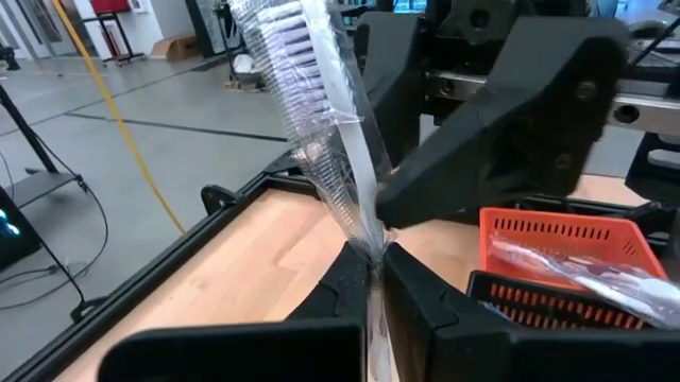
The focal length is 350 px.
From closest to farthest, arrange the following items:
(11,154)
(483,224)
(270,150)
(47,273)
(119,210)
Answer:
(483,224) < (47,273) < (119,210) < (270,150) < (11,154)

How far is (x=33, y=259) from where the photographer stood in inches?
74.12

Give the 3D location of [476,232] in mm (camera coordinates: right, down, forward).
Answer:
(174, 50, 446)

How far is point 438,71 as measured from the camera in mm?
145

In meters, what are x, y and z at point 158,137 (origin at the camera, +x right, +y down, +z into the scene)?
(-1.737, -0.539, 3.229)

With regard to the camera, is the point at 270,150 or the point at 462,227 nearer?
the point at 462,227

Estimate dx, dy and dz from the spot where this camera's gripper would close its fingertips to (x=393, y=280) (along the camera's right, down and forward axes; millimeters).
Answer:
(2, 2, -26)

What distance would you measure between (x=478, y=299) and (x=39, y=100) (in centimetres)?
658.3

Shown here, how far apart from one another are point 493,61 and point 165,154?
10.401 ft

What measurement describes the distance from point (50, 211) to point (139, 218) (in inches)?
28.78

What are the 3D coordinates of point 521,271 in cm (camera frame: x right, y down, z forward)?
(17.8, 7.7, 34.2)

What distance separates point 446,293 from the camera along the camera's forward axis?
0.234 ft

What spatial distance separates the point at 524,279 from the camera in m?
0.31

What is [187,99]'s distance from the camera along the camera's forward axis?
4.19 meters

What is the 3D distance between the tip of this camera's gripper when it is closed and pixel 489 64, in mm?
90

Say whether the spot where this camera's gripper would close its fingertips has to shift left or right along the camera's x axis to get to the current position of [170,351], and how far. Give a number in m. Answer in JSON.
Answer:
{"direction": "left", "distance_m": 0.028}

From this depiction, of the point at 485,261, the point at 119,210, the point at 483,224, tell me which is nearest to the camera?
the point at 485,261

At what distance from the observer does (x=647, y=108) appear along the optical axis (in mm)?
107

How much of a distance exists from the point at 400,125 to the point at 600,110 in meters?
0.06

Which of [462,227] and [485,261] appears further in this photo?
[462,227]

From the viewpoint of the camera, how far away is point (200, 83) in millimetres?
4770

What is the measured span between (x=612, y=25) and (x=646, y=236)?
1.269 feet

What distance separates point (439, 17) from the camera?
0.14 metres

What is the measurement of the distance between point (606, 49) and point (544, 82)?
0.02 meters

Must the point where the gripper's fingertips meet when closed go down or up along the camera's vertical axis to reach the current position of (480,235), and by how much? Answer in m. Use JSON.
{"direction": "down", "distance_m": 0.024}

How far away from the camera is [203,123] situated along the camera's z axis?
3.41 m
